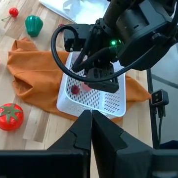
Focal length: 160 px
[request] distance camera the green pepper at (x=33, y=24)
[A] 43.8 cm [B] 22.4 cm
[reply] [A]
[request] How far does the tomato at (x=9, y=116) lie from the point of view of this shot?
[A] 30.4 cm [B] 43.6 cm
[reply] [A]
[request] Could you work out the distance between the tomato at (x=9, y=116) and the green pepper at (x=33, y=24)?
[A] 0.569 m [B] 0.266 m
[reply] [B]
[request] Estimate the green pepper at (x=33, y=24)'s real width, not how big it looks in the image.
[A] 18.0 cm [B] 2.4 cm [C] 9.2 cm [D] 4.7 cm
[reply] [D]
